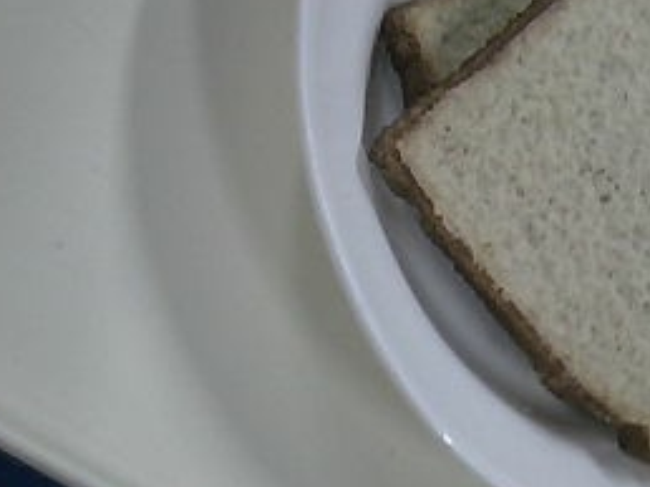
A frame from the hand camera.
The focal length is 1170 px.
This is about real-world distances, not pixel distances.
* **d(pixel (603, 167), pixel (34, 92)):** 14.5 centimeters
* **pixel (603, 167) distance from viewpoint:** 31.1 centimeters
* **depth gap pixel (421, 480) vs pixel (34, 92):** 4.0 centimeters
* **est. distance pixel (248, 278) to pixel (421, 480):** 7.2 centimeters
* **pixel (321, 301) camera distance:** 30.0 centimeters
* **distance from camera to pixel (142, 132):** 28.0 centimeters
